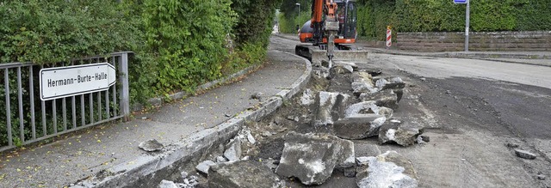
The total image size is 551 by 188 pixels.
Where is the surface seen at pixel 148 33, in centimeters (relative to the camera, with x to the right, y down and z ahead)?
(-202, -96, 786)

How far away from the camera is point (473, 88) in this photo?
38.8ft

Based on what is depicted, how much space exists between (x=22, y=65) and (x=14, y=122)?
1.97 feet

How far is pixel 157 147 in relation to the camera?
5.21 meters

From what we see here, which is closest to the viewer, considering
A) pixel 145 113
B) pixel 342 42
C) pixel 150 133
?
pixel 150 133

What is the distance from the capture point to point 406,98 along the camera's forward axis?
34.3ft

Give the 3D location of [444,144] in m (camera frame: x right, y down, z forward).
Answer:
(2.25, 0.68, 6.59)

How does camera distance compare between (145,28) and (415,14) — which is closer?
(145,28)

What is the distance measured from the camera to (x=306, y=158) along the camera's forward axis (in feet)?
17.3

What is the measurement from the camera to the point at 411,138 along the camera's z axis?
6.47 m

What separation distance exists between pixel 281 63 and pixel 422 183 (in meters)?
10.5

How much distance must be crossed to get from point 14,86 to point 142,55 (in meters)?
2.04

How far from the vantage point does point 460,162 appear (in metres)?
5.78

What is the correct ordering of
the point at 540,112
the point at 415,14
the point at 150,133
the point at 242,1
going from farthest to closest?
the point at 415,14 > the point at 242,1 > the point at 540,112 > the point at 150,133

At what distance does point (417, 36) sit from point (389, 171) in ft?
88.1

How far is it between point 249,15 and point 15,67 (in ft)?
28.0

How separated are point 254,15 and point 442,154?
794cm

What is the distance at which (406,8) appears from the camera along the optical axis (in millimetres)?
31188

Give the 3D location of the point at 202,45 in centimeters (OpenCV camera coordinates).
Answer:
(-128, -86, 870)

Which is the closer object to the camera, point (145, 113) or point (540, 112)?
point (145, 113)

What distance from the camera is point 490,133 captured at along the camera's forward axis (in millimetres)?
7211

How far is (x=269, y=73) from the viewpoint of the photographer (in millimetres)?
12508

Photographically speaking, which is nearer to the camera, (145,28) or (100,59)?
(100,59)
